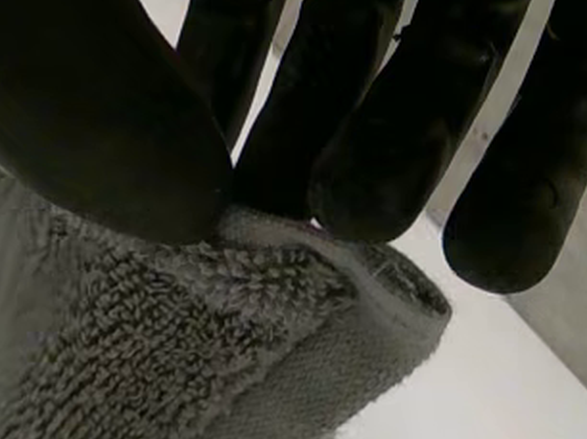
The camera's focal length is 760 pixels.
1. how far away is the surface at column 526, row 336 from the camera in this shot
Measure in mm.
Close to 598 mm.
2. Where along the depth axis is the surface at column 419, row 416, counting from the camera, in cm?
It's 44.2 cm away.
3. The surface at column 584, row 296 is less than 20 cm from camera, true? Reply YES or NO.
NO
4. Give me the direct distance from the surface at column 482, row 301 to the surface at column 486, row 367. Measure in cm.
That's roughly 7.5 cm.
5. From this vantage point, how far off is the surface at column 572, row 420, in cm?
54.8 cm.
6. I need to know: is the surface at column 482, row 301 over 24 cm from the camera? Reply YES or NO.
YES
